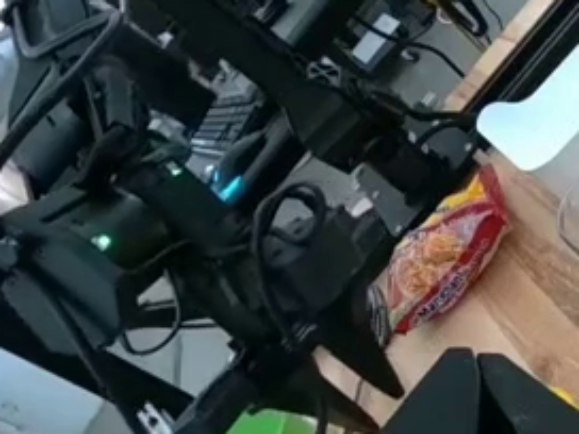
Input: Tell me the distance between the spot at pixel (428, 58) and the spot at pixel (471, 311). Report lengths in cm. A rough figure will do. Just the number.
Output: 320
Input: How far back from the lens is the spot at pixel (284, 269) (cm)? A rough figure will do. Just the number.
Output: 38
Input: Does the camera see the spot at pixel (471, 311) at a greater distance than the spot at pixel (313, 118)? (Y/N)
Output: N.
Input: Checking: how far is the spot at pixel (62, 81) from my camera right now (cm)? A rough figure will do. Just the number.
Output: 40
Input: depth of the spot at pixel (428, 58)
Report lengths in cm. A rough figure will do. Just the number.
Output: 357
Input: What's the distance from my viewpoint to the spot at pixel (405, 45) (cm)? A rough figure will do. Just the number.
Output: 370
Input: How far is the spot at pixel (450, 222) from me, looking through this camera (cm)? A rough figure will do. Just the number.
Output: 58
